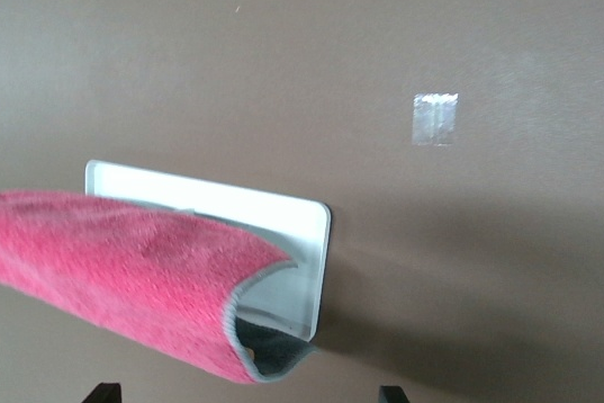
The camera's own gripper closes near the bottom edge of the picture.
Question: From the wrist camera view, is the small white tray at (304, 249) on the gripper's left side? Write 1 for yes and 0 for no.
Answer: 0

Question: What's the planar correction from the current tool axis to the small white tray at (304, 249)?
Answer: right 0.028m, then up 0.036m

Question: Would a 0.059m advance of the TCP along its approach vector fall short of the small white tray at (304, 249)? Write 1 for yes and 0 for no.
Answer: 1

